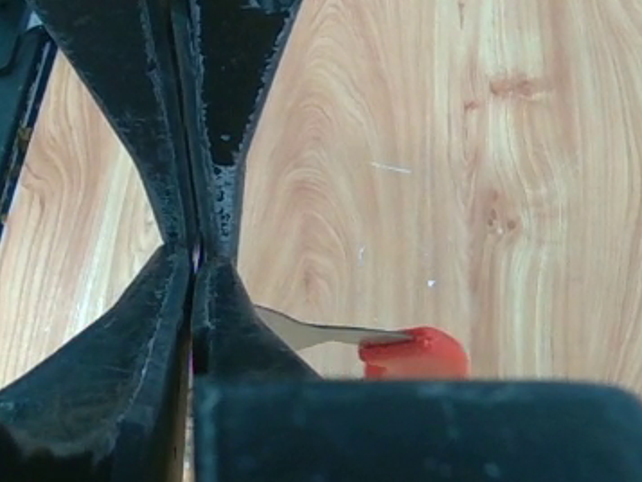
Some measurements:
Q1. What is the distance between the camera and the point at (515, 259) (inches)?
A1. about 17.1 in

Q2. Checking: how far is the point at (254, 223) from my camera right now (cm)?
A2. about 43.0 cm

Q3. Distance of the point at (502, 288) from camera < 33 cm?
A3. no

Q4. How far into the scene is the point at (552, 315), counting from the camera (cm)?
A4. about 42.5 cm

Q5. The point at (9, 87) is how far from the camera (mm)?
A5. about 448 mm

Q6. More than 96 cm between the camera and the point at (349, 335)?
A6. no

